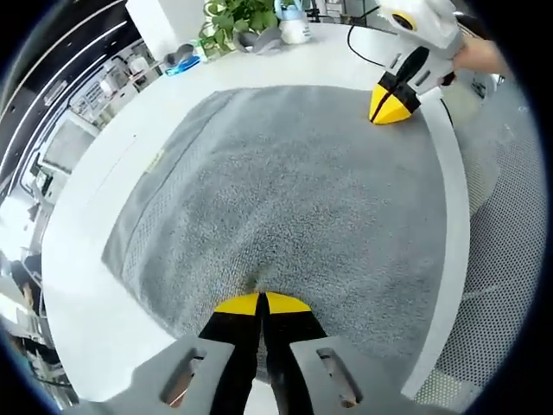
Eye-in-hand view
what depth is the spot at pixel x=307, y=156 at
In centimetres, please. Round it. Leave out the unit. 17
Do you think the spot at pixel x=283, y=325 or the spot at pixel x=237, y=194 is closer to the camera? spot at pixel x=283, y=325
distance camera the spot at pixel x=406, y=215
In centimetres, please. Round it. Leave out the unit. 12
From where the camera stands, is the spot at pixel x=324, y=93 or the spot at pixel x=262, y=244 closer? spot at pixel x=262, y=244
